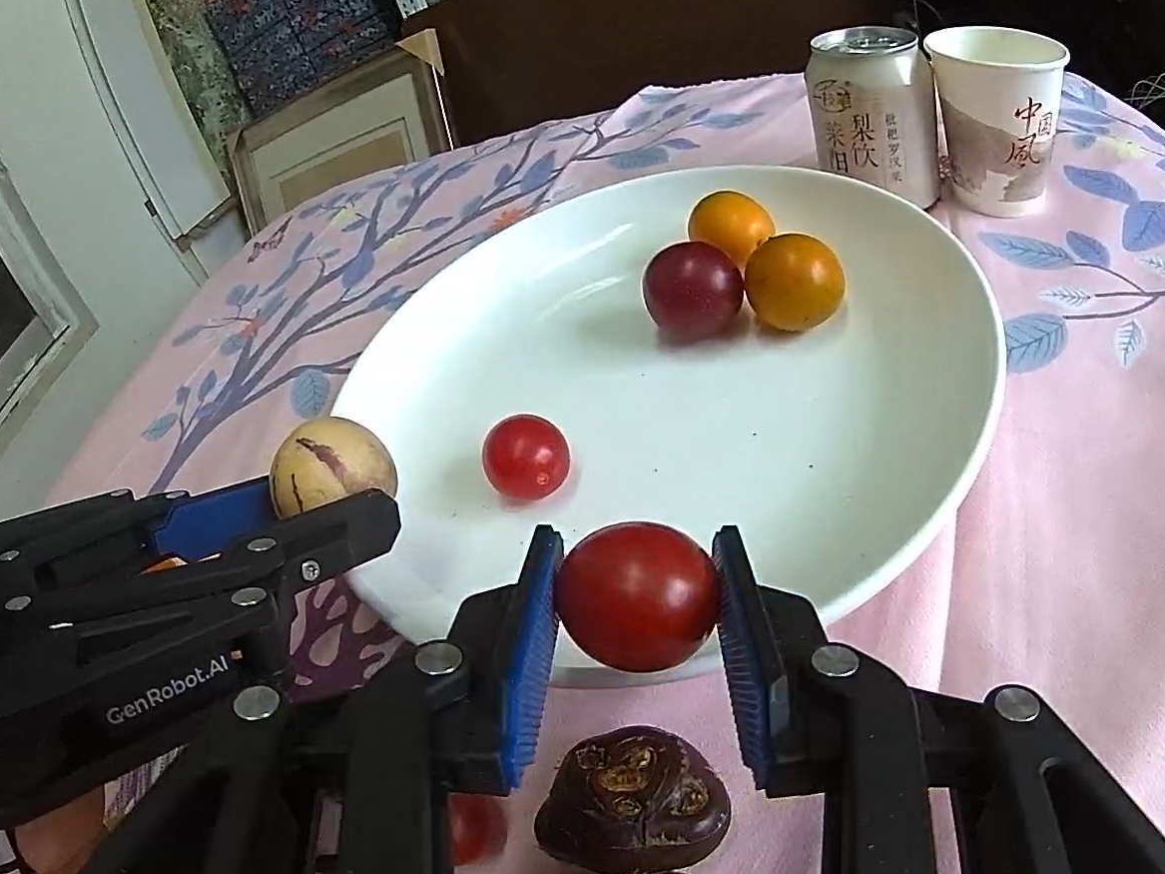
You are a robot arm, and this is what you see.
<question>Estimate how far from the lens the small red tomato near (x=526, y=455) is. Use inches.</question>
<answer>around 7.7 in</answer>
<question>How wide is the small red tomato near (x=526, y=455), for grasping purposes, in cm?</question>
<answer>around 2.9 cm</answer>
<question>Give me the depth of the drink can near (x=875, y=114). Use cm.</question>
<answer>around 24.3 cm</answer>
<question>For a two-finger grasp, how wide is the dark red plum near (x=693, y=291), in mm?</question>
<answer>around 38 mm</answer>
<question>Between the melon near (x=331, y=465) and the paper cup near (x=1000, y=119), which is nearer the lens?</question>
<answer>the melon</answer>
